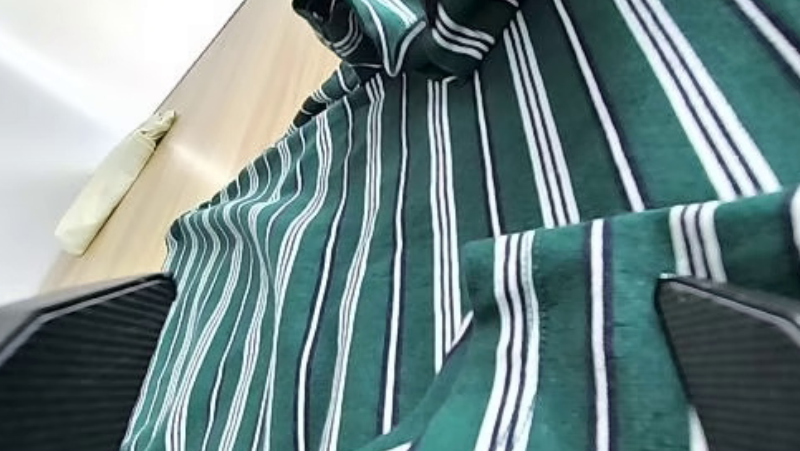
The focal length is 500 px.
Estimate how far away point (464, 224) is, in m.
0.166
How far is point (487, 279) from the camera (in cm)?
11.5
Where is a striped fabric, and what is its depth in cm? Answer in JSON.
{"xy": [519, 196], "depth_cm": 15.5}
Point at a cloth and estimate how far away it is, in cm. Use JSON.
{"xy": [118, 171], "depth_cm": 67.0}
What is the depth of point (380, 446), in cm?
10.9
